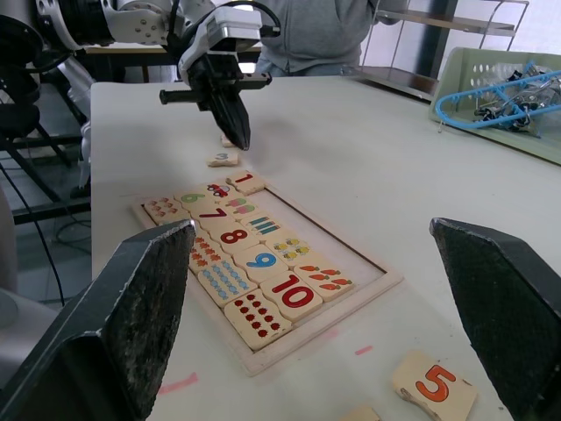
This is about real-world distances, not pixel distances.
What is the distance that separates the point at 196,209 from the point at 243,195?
4.7cm

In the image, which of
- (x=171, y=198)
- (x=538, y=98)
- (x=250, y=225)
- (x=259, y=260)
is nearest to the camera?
(x=259, y=260)

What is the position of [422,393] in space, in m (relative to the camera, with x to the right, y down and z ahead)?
(0.070, 0.088, 0.164)

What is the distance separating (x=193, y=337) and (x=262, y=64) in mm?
1087

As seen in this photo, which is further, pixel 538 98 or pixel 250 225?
pixel 538 98

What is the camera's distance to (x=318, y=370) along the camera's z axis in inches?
6.98

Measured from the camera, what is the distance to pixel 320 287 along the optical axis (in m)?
0.222

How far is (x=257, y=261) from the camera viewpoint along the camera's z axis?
241 millimetres

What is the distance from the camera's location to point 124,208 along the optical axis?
0.305 metres

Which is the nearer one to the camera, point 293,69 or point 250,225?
point 250,225

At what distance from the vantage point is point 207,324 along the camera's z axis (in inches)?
7.83

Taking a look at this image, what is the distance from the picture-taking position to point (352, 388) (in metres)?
0.170

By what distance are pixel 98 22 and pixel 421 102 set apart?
571mm

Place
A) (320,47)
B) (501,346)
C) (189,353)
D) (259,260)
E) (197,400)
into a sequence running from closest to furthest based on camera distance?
(501,346) < (197,400) < (189,353) < (259,260) < (320,47)

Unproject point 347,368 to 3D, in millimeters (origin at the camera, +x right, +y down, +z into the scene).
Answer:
(36, 82, 179)

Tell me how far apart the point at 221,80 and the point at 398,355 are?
0.300m

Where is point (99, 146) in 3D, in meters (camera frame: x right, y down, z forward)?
(-0.226, -0.083, 0.428)

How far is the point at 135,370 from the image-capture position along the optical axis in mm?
64

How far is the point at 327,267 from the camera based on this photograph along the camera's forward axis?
240mm

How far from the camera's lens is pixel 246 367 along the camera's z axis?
176mm

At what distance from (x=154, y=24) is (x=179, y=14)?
0.030 metres

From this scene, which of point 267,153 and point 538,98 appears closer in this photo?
point 267,153

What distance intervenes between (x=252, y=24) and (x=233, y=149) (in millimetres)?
153
